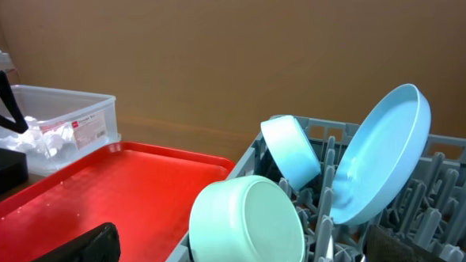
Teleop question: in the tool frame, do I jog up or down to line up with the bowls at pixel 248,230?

down

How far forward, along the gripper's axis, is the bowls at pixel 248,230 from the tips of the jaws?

8.1 cm

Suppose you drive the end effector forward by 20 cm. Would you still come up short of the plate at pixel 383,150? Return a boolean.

true

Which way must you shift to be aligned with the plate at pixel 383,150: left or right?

right

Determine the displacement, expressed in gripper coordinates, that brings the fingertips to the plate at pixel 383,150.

right: 18.8 cm, then down: 8.2 cm, then forward: 23.7 cm

